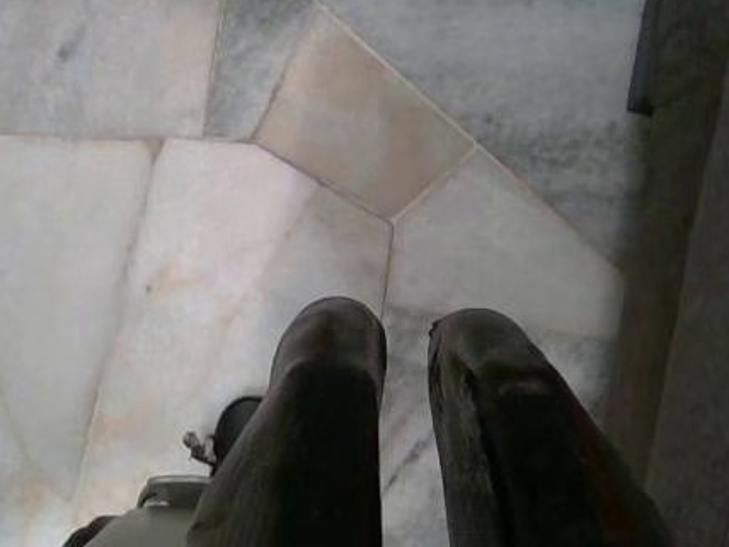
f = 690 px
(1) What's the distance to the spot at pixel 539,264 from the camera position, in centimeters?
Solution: 66.9cm
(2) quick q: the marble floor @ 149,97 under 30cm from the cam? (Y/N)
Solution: N
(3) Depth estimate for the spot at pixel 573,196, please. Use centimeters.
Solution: 67.6cm
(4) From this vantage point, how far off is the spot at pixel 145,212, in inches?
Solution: 25.1in
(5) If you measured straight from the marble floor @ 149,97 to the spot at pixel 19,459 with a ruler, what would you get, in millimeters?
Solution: 353mm
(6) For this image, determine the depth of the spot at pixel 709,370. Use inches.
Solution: 15.1in
